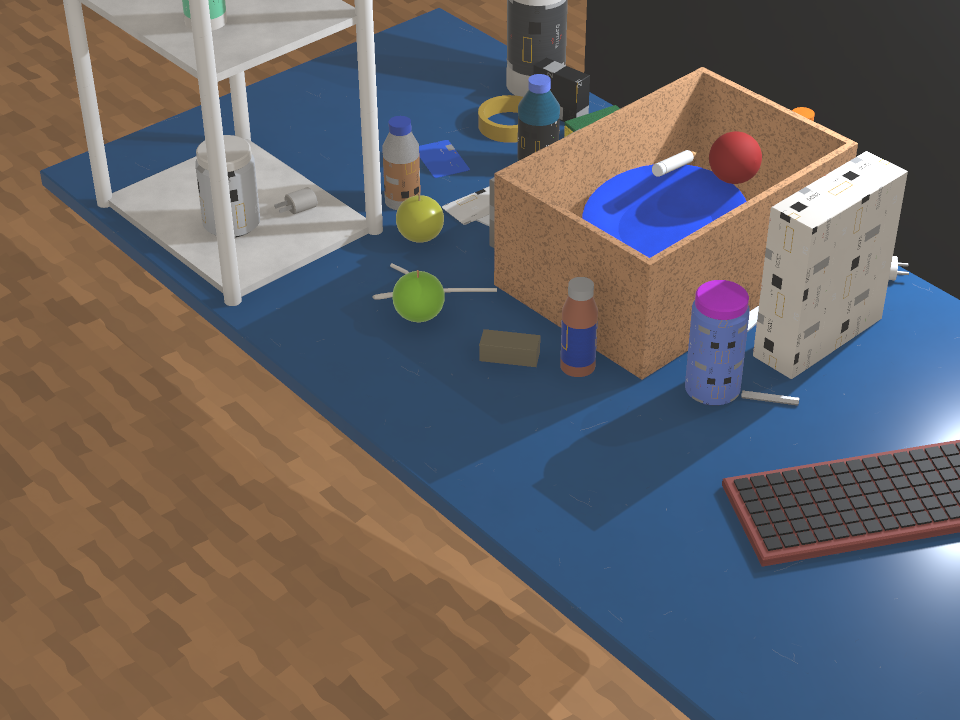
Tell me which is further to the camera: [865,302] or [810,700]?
[865,302]

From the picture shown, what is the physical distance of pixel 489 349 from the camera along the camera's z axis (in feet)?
7.023

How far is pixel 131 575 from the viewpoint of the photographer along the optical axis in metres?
3.006

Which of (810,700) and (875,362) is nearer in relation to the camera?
(810,700)

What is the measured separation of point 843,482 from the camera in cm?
196.1

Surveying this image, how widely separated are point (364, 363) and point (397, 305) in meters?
0.090

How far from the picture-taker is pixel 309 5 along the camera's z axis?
2181 mm

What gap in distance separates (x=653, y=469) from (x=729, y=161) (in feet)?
1.464

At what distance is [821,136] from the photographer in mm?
2242

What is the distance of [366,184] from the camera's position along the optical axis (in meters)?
2.315

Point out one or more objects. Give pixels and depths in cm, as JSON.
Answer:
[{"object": "box", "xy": [828, 263], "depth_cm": 205.1}, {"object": "jar", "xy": [238, 186], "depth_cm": 228.8}]

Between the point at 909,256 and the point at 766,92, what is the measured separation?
13.93 inches

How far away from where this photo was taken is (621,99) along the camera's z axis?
314.9 centimetres

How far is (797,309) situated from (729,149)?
0.865 feet

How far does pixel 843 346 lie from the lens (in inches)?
85.63

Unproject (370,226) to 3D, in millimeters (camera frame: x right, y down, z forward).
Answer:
(-146, -178, 2355)

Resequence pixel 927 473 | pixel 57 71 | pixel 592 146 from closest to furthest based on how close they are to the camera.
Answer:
pixel 927 473, pixel 592 146, pixel 57 71

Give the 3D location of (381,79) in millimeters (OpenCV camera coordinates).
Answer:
(-149, -425, 2679)
